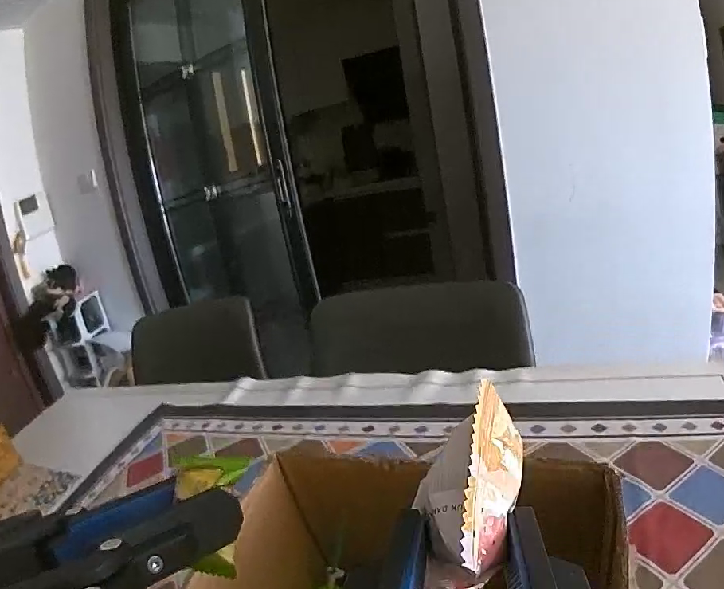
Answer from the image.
Looking through the camera, the spot at pixel (131,172) is about 6 feet away.
In this image, the depth of the spot at pixel (123,120) is roughly 6 feet.
The distance from the camera to the spot at pixel (721,66) is 10 feet.
Along the camera's viewing axis, the spot at pixel (676,92) is 3 feet out.
The estimated distance from the spot at pixel (123,120) to the spot at pixel (721,66) is 14 feet.
